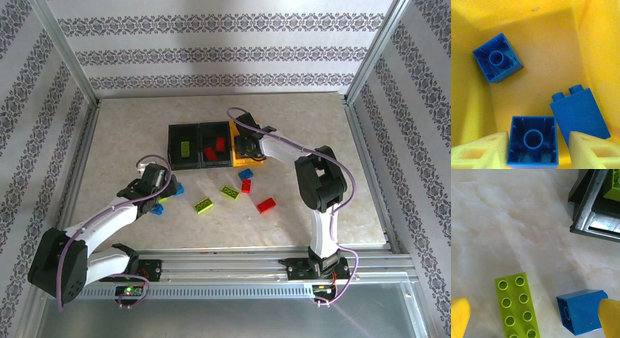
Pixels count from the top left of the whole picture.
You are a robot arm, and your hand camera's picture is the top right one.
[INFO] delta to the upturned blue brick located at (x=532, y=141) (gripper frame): 0.4 cm left; 0.5 cm down; 0.2 cm forward
